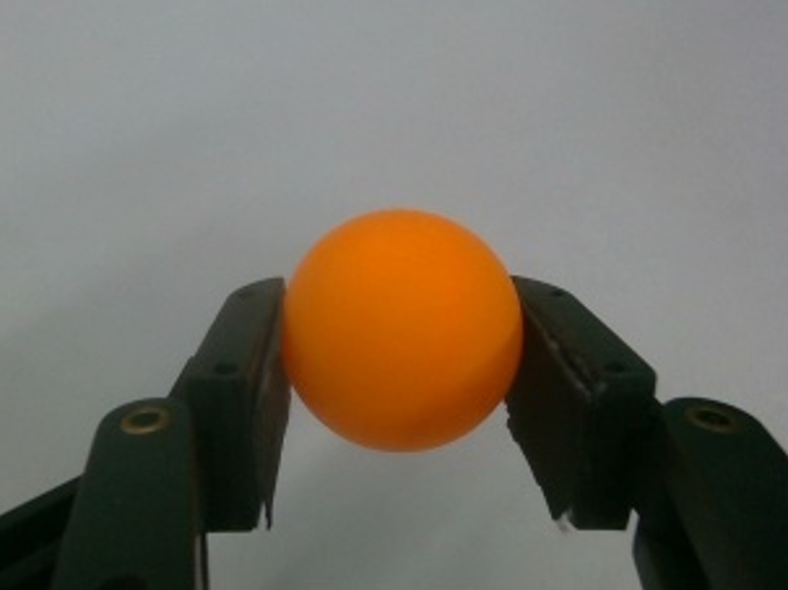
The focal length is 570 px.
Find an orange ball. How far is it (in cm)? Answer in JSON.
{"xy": [404, 323], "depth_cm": 6.9}
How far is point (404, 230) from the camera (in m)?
0.076
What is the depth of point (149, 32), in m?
0.252
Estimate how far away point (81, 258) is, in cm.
19.6
